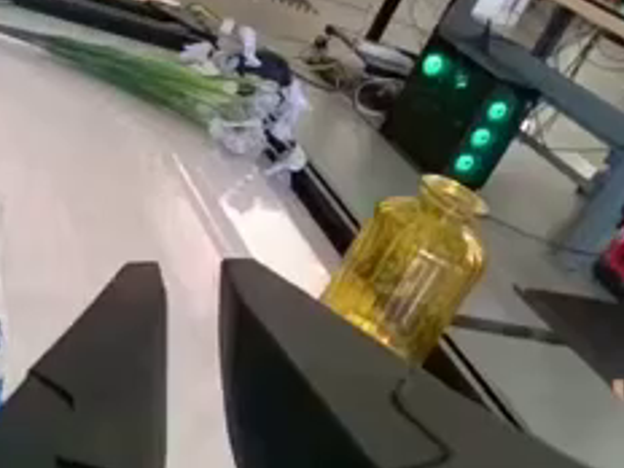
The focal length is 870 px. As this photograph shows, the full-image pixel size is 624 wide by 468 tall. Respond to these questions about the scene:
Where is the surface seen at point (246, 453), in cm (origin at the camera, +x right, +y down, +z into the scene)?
(-0.7, 2.3, 9.5)

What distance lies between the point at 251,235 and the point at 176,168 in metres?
0.08

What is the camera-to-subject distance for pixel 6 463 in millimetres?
59

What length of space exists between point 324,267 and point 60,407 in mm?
508

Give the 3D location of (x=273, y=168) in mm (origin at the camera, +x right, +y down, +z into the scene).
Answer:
(-30, -48, 658)

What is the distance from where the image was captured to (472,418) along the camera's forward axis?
0.245ft

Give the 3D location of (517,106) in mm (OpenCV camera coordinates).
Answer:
(692, -452, 3309)

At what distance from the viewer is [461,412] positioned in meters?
0.08

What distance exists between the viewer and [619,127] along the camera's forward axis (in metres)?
3.10

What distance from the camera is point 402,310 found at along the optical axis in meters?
0.48

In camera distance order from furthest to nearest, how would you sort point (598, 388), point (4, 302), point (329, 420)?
point (598, 388), point (4, 302), point (329, 420)

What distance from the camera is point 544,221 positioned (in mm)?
3432

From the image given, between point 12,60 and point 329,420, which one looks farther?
point 12,60

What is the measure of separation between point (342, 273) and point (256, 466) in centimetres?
41.5

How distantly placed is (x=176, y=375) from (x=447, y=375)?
0.17 meters

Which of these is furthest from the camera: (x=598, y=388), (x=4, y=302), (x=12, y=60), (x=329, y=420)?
(x=598, y=388)

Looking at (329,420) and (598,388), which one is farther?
(598,388)

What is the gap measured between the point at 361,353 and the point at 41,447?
1.31 inches

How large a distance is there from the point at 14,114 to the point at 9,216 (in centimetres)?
13.0

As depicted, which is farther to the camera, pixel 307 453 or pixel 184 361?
pixel 184 361

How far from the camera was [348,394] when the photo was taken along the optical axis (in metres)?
0.08

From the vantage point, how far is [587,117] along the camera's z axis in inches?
124.29

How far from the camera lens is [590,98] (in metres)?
3.16
